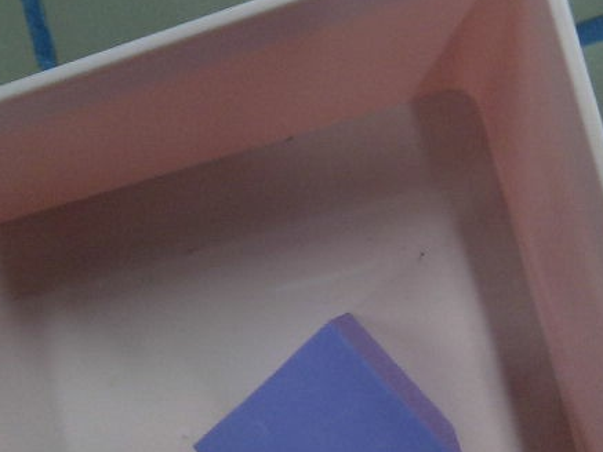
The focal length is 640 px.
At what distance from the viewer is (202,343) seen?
0.263 meters

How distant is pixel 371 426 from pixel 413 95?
13.1cm

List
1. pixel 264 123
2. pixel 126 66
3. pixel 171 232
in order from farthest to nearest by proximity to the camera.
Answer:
pixel 171 232, pixel 264 123, pixel 126 66

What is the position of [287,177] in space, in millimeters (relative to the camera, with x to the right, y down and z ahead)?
(-6, -20, 262)

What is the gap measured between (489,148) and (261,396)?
0.132m

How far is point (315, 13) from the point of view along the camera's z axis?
17.4cm

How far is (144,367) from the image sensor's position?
267 millimetres

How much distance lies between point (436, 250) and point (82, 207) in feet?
0.500

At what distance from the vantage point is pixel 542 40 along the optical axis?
16.9 cm

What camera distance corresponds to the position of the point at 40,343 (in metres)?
0.276

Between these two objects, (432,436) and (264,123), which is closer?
(432,436)

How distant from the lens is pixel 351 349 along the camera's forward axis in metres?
0.190

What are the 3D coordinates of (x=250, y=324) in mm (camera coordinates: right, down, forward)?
(-21, 40, 260)

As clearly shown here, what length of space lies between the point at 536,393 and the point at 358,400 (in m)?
0.091

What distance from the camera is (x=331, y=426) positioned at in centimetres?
18.8

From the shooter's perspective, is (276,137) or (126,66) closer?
(126,66)

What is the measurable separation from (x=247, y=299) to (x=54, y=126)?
101 mm

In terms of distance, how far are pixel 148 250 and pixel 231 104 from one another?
8.3 centimetres

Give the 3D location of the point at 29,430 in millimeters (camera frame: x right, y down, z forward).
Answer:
(-117, 89, 275)

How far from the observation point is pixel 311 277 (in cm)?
25.7

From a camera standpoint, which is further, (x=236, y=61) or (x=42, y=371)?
(x=42, y=371)

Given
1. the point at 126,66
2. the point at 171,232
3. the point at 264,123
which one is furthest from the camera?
the point at 171,232

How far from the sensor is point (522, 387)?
242 mm
